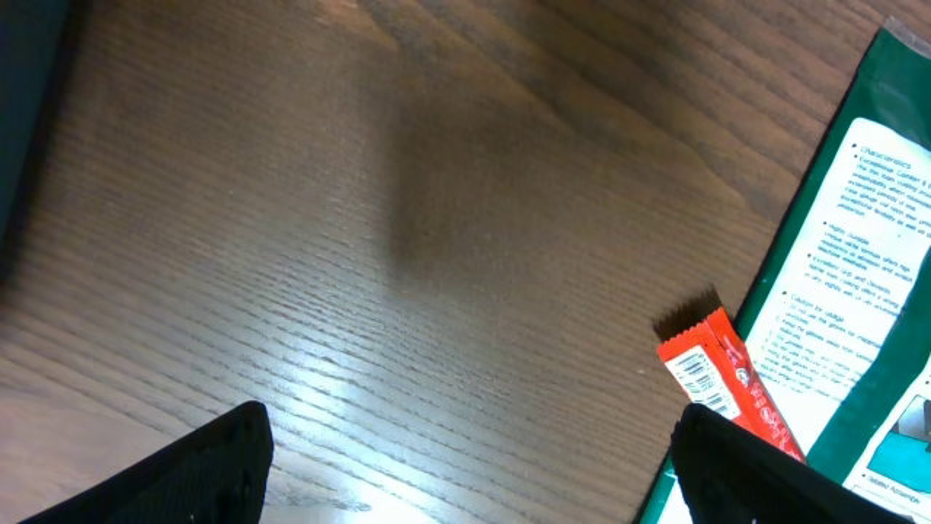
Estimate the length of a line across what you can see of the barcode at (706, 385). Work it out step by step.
Actual size: about 1.5 cm
Endpoints: (689, 398), (720, 376)
Apparent size = sqrt((720 - 689)^2 + (398 - 376)^2) = 38 px
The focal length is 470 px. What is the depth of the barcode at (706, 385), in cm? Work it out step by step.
Distance = focal length * actual size / apparent size = 470 * 1.5 / 38 = 18.6 cm
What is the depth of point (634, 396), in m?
0.208
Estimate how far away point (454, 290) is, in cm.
19.8
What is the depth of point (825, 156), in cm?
19.8
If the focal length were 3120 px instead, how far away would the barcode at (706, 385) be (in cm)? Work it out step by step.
Distance = focal length * actual size / apparent size = 3120 * 1.5 / 38 = 123.2 cm
